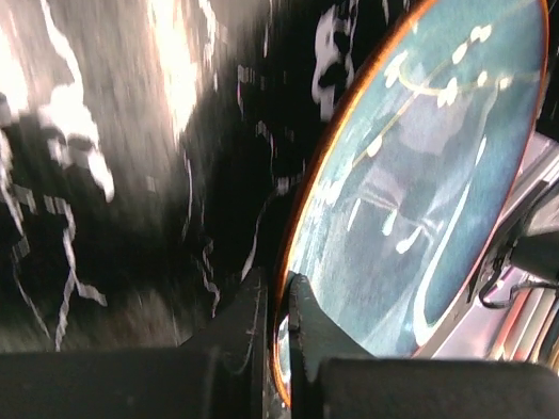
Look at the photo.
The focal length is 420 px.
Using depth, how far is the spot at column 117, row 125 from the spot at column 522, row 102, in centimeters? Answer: Close to 22.0 cm.
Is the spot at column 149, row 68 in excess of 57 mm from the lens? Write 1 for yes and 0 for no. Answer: 1
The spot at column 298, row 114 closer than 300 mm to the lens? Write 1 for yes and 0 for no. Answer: 1
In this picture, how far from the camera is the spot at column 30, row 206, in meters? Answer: 0.092 m, roughly.
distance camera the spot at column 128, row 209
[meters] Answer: It's about 0.110 m away.
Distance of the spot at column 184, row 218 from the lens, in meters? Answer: Roughly 0.125 m.
